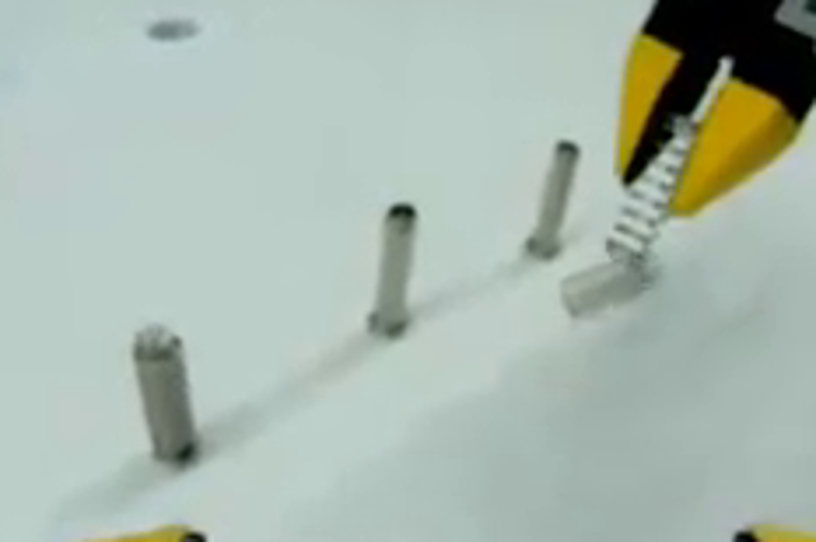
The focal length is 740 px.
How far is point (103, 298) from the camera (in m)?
0.28
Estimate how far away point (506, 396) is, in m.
0.27
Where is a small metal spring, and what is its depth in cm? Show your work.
Position in the image: (649, 194)
Endpoints: (625, 265), (675, 119)
Apparent size = √((675 - 625)² + (265 - 119)²) = 154 px
True size ≈ 5.0 cm
Distance = focal length · true size / apparent size = 740 · 5.0 / 154 = 24.0 cm
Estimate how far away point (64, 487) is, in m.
0.21
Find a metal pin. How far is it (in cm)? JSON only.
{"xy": [159, 365], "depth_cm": 19.6}
